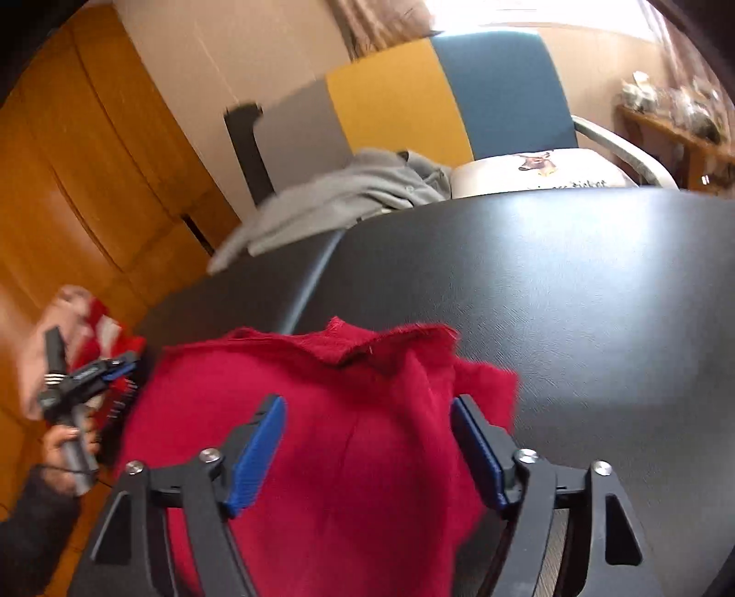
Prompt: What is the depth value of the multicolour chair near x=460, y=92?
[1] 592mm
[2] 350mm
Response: 1

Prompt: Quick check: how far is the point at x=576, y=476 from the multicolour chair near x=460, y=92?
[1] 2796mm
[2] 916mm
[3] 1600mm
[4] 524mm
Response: 2

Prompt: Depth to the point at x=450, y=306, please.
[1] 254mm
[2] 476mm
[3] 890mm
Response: 1

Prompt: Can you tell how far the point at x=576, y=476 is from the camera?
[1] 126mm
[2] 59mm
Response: 2

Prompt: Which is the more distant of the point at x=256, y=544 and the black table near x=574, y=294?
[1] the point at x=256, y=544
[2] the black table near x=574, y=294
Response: 2

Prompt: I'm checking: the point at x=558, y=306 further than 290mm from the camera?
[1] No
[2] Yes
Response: 1

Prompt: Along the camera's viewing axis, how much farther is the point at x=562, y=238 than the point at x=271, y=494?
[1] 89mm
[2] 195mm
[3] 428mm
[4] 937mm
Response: 1

